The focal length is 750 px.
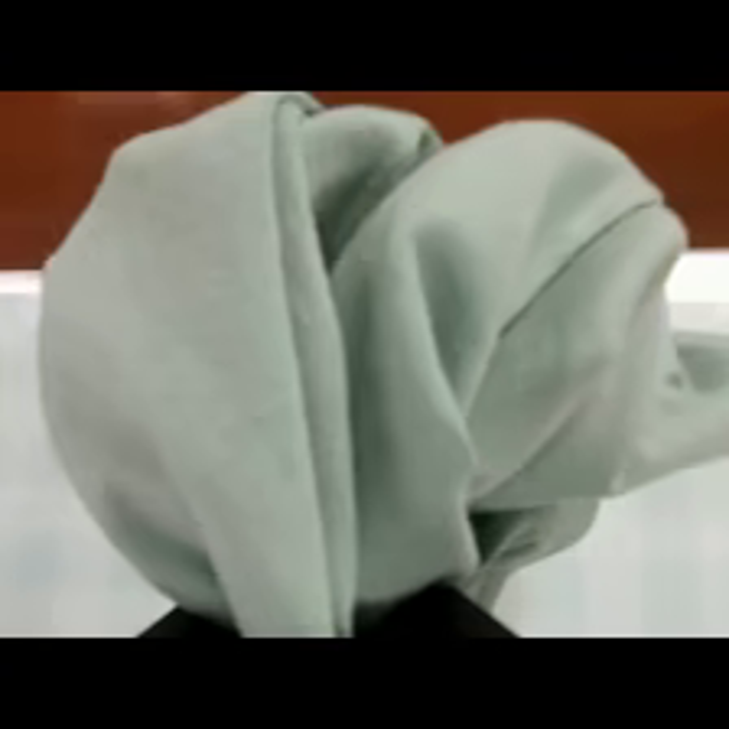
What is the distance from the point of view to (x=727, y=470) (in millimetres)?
534

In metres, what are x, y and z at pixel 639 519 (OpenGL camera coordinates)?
(0.231, -0.082, -0.534)

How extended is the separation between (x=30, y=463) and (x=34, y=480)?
1.4cm

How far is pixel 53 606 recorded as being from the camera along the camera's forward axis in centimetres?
56.6

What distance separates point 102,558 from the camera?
574mm

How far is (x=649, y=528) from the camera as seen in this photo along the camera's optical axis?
1.742 feet

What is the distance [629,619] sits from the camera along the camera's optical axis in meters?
0.512

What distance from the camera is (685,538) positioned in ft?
1.724

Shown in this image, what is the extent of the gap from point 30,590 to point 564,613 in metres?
0.394

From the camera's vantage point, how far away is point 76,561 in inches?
22.64

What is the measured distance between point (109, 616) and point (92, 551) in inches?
2.02

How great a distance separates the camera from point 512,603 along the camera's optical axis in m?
0.527

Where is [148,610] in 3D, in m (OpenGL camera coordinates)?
(-0.126, -0.153, -0.557)

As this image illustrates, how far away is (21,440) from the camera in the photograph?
0.603m

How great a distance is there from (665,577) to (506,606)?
0.111 meters

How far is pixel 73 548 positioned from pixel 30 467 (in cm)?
7.6

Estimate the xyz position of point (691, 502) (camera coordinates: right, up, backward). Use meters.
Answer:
(0.267, -0.070, -0.532)
